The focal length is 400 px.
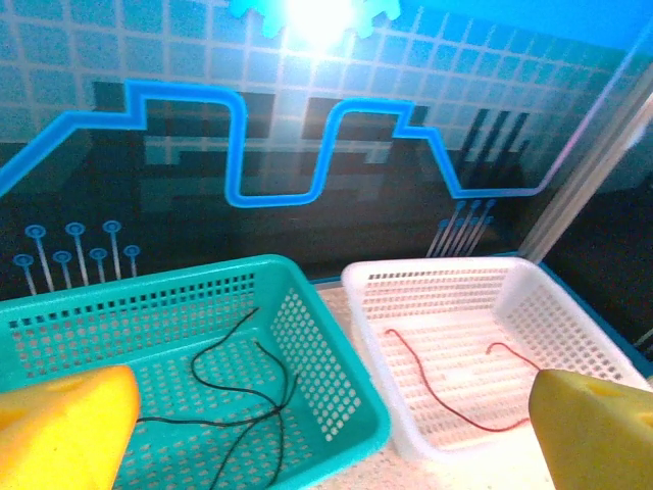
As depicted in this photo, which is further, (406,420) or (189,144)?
(189,144)

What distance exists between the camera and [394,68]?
467mm

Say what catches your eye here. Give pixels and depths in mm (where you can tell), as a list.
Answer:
- red cable (439,399)
- white basket (571,306): 573 mm
- teal basket (316,337): 455 mm

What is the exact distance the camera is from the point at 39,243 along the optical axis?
43.4cm

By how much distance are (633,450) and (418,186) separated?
57.4 centimetres

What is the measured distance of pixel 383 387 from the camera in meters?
0.404

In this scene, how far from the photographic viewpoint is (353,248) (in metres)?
0.652

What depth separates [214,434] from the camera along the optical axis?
1.386 ft

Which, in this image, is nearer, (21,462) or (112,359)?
(21,462)

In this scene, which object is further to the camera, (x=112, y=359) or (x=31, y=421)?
(x=112, y=359)

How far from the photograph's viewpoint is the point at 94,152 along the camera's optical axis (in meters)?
0.395

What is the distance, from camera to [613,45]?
57.6cm

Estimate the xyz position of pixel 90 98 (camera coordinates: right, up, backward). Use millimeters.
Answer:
(-218, 134, -362)

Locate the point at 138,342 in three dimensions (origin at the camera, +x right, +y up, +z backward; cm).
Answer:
(-21.9, -11.4, -46.0)

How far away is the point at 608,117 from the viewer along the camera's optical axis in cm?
68.5

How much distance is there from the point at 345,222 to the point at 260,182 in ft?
0.527

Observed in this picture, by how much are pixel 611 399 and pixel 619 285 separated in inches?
32.28

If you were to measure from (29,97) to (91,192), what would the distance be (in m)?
0.106
